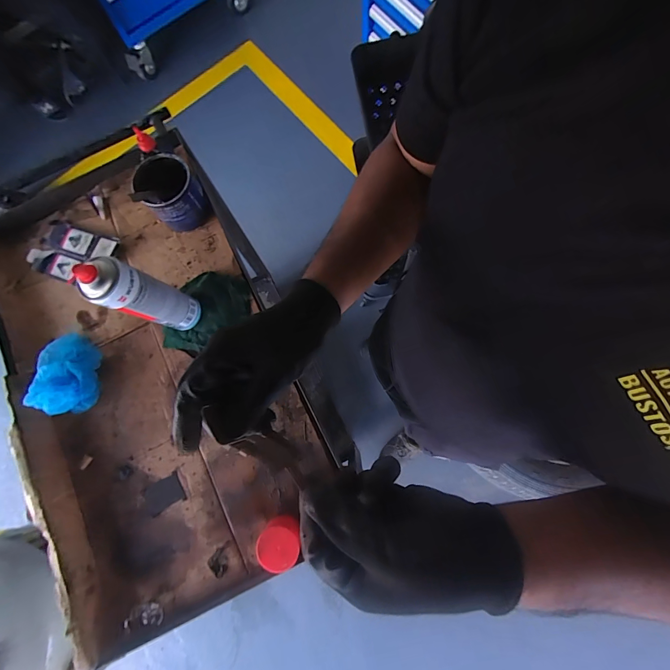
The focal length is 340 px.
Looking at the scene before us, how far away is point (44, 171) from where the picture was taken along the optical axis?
28.62 inches

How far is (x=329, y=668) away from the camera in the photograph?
1.302 metres

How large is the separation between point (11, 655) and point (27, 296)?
2.243ft

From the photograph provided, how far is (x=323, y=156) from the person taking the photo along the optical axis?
1.716 m

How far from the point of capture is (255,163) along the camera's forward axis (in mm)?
1664

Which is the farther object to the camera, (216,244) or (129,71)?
(129,71)

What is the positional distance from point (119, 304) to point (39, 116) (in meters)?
2.054

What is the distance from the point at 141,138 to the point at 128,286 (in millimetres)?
292

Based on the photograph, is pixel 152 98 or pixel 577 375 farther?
pixel 152 98

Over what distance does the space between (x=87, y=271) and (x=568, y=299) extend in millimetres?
505

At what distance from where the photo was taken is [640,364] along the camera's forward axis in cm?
17.3

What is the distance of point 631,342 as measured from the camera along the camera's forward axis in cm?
17.2

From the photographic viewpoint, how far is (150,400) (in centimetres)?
62.0

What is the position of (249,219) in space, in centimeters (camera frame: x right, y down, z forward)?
(-41.5, -55.9, 166.8)

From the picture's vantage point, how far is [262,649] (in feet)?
4.204

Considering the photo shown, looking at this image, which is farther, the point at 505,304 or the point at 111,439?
the point at 111,439

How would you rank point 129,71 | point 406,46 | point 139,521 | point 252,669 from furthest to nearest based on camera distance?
point 129,71
point 252,669
point 406,46
point 139,521

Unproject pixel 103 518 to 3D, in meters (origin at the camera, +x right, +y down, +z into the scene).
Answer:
(-0.393, 0.311, 0.585)

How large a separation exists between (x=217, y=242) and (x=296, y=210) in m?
1.156

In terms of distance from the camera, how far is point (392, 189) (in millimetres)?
343

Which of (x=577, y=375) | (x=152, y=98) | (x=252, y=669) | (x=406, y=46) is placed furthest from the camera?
(x=152, y=98)

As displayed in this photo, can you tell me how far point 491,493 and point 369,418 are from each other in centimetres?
50.9

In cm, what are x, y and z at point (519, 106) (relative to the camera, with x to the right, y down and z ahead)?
(9.7, -12.0, 18.1)
